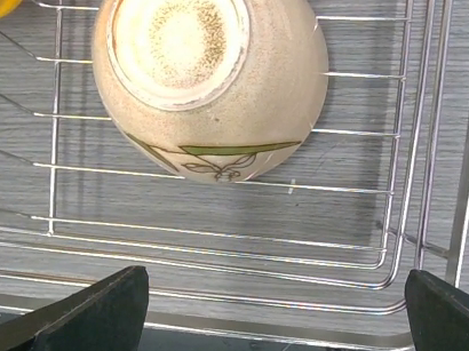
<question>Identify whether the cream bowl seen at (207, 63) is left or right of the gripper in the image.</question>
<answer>Left</answer>
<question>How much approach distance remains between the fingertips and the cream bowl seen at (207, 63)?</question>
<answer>8.1 cm</answer>
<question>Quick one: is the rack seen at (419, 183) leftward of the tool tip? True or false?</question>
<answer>False</answer>
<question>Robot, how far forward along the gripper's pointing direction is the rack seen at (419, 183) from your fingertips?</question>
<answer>10.2 cm</answer>
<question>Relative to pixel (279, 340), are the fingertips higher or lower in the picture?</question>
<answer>Higher</answer>
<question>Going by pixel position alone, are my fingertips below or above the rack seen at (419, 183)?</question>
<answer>Below</answer>
